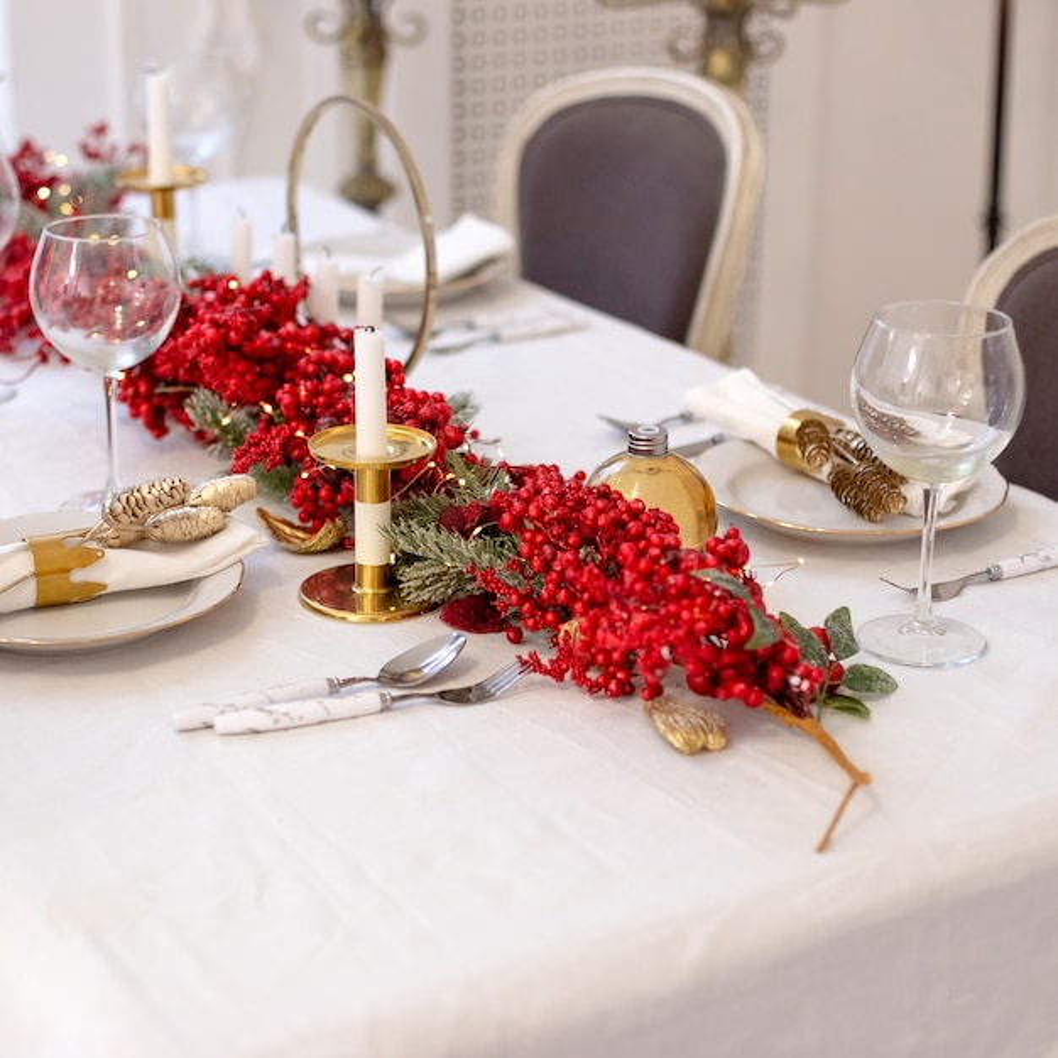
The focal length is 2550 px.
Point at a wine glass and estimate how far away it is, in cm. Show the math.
Location: (935, 436)
Edge pixels: (921, 666), (942, 301)
Size in pixels = sqrt((942 - 921)^2 + (666 - 301)^2) = 366 px
Physical size ≈ 21.0 cm
Distance from the camera = focal length * physical size / size in pixels = 2550 * 21.0 / 366 = 146.3 cm
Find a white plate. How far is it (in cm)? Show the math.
Location: (815, 499)
Edge pixels: (707, 479), (1001, 506)
Size in pixels = sqrt((1001 - 707)^2 + (506 - 479)^2) = 295 px
Physical size ≈ 20.1 cm
Distance from the camera = focal length * physical size / size in pixels = 2550 * 20.1 / 295 = 173.7 cm
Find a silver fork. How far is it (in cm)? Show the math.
Location: (359, 705)
Edge pixels: (213, 725), (528, 668)
Size in pixels = sqrt((528 - 213)^2 + (725 - 668)^2) = 320 px
Physical size ≈ 17.7 cm
Distance from the camera = focal length * physical size / size in pixels = 2550 * 17.7 / 320 = 141.0 cm
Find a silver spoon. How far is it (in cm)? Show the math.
Location: (328, 687)
Edge pixels: (173, 724), (463, 646)
Size in pixels = sqrt((463 - 173)^2 + (724 - 646)^2) = 300 px
Physical size ≈ 17.3 cm
Distance from the camera = focal length * physical size / size in pixels = 2550 * 17.3 / 300 = 147.1 cm
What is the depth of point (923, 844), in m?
1.30
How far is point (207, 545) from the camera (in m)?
1.57
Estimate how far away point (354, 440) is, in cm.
157.3
